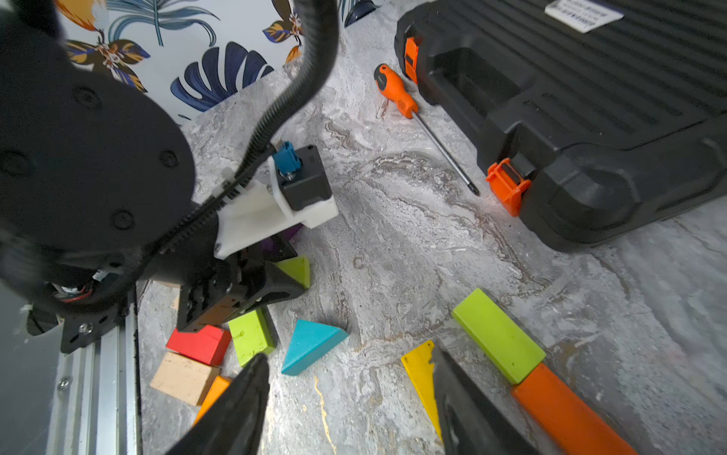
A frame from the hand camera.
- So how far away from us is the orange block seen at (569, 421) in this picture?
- 16.4 cm
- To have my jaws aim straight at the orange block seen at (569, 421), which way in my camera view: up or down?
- down
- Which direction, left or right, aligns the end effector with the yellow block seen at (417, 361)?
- right
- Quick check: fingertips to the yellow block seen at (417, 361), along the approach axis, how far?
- 7.1 cm
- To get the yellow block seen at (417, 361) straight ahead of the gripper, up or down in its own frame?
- down
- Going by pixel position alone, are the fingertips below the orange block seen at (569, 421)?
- no
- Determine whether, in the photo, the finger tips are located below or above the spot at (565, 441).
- above
